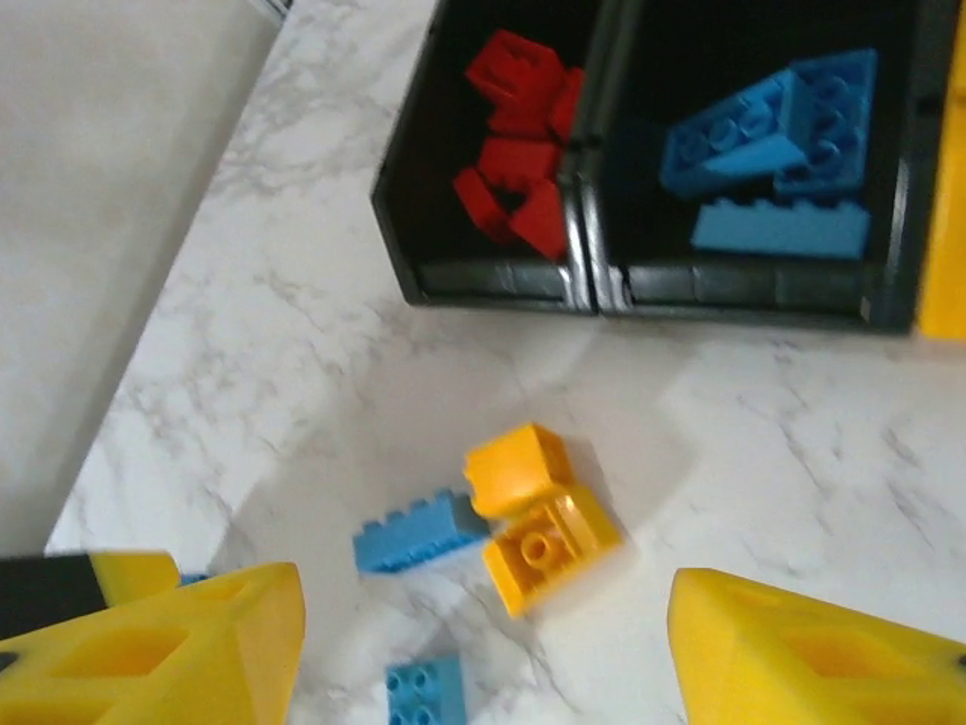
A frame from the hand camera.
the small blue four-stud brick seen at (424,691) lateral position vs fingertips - left by 3 cm
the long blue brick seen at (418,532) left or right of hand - left
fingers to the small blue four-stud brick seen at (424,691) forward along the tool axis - 11 cm
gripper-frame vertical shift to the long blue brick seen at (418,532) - down by 12 cm
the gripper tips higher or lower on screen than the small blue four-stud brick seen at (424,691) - higher
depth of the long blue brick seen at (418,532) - 29 cm
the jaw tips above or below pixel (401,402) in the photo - below
